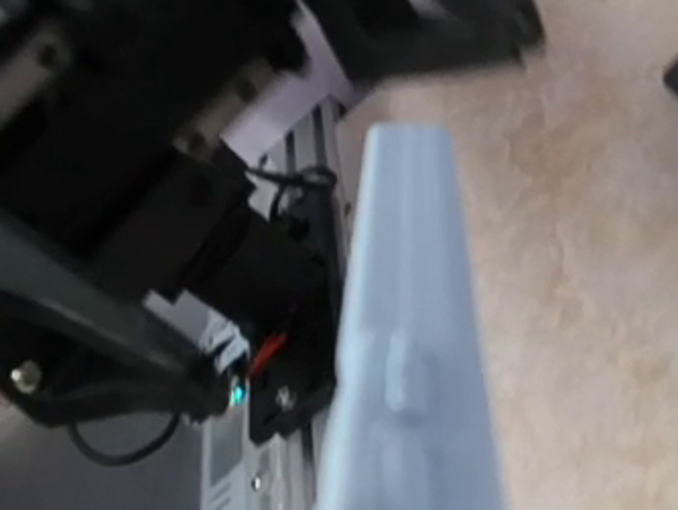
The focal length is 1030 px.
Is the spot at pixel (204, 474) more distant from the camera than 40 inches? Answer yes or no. No.
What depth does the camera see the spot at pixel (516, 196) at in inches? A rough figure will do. 21 inches.
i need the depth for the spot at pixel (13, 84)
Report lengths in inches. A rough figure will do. 9 inches.
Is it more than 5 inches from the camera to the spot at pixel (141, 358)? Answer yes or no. Yes.
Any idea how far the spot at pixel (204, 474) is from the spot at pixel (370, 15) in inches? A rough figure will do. 16 inches.
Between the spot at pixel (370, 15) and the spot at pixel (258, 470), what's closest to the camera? The spot at pixel (370, 15).
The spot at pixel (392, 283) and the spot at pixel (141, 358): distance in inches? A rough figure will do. 4 inches.
